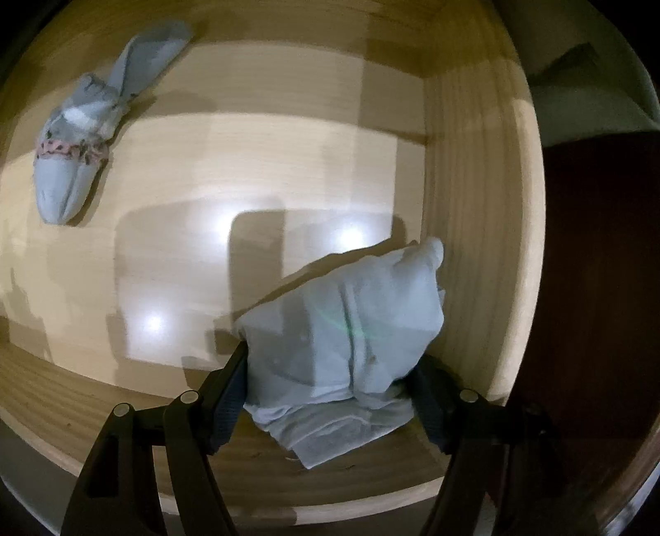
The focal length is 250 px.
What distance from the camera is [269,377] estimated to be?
85mm

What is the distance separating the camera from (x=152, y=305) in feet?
0.31

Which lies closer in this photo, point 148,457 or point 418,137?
point 148,457

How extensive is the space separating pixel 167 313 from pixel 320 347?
7.3 cm

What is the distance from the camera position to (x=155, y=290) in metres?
0.10

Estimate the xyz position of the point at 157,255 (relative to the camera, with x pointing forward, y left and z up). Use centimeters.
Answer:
(9.3, 7.6, 1.0)

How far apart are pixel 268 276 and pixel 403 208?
6.9cm

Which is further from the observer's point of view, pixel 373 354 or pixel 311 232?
pixel 311 232

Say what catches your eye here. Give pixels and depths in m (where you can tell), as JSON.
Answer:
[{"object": "pink patterned band", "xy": [63, 148]}, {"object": "folded pale blue underwear", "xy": [342, 330], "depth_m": 0.083}]

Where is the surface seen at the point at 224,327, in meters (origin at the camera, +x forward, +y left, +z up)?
(0.104, 0.047, -0.021)

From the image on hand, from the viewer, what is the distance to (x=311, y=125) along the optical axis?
0.10m

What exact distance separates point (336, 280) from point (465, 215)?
0.06 meters

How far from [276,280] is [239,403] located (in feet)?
0.17

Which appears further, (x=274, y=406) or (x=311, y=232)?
(x=311, y=232)

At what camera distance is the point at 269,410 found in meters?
0.09

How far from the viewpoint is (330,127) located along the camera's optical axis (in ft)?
0.33

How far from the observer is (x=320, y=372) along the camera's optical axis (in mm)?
82

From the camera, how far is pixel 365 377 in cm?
8.4
